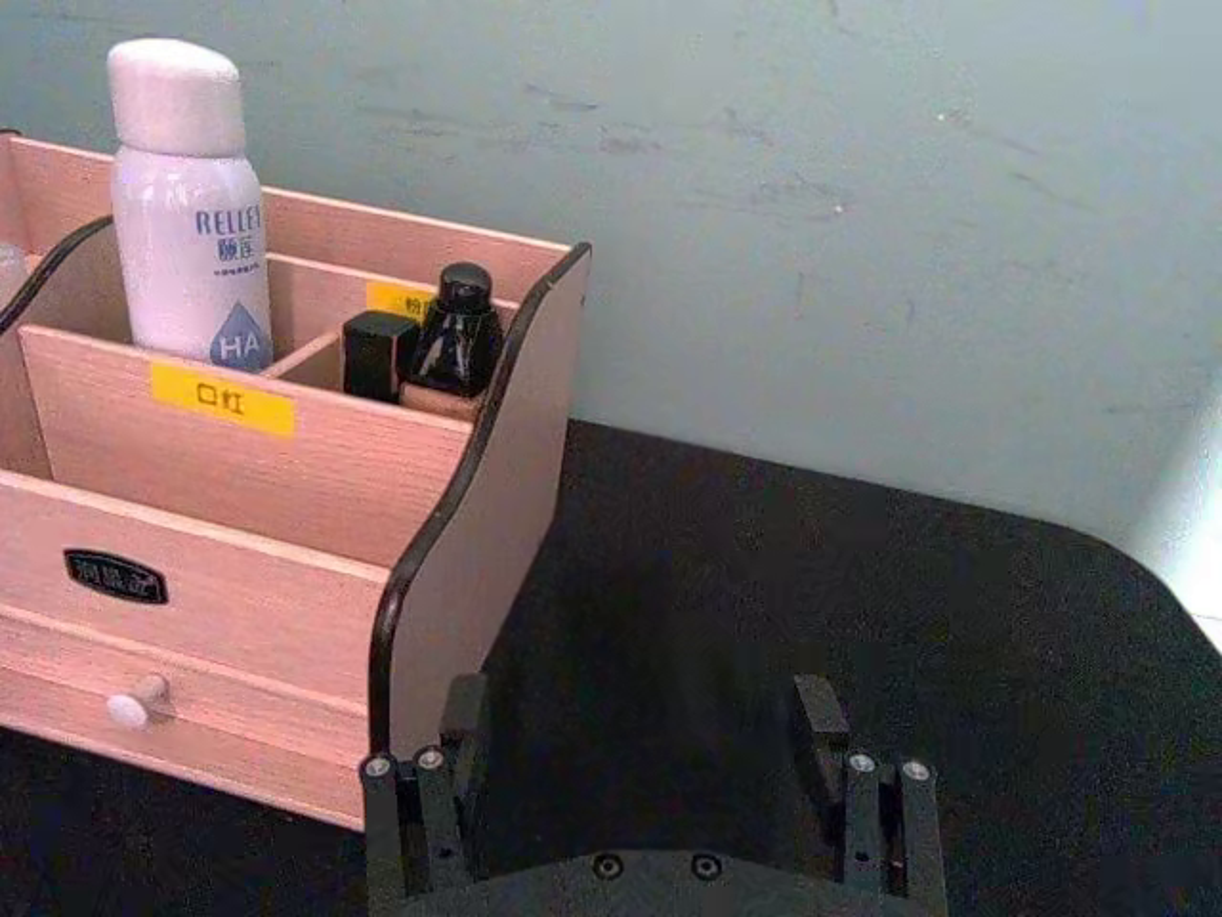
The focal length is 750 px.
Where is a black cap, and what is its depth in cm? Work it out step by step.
Pixel: (464, 291)
Edges: (440, 288), (491, 288)
Apparent span = 491 - 440 = 51 px
True span ~ 1.6 cm
Distance = focal length * true span / apparent span = 750 * 1.6 / 51 = 23.5 cm
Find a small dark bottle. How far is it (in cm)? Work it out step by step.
Pixel: (461, 335)
Edges: (444, 390), (484, 270)
Apparent span = sqrt((484 - 444)**2 + (390 - 270)**2) = 126 px
True span ~ 4.0 cm
Distance = focal length * true span / apparent span = 750 * 4.0 / 126 = 23.8 cm
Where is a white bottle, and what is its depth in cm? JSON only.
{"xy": [184, 186], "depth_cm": 22.7}
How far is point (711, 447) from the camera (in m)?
0.470
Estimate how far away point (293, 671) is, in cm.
20.8
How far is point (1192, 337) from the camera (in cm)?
40.1
